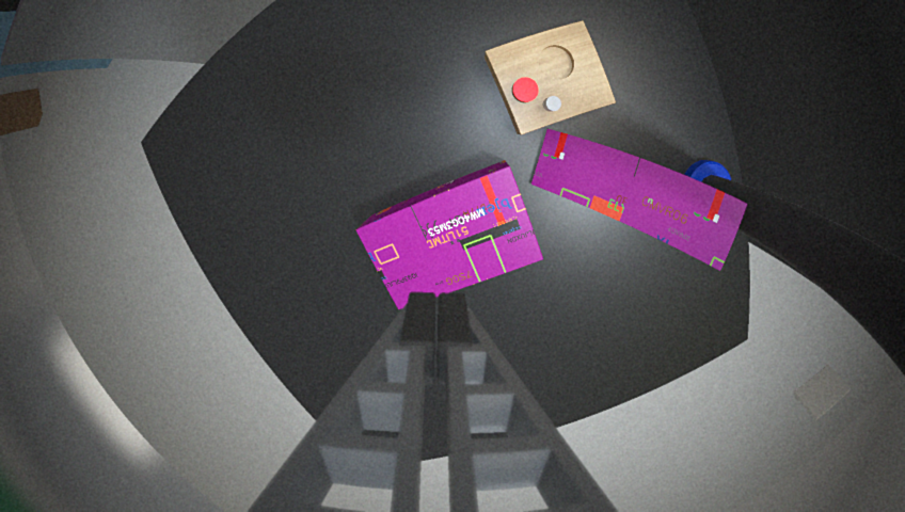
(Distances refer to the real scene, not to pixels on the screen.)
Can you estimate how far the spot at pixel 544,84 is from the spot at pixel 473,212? 0.161 meters
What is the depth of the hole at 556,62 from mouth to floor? 0.010 meters
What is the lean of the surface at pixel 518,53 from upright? 90°
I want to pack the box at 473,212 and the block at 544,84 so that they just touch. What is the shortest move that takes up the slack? 0.035 meters
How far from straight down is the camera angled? 22°
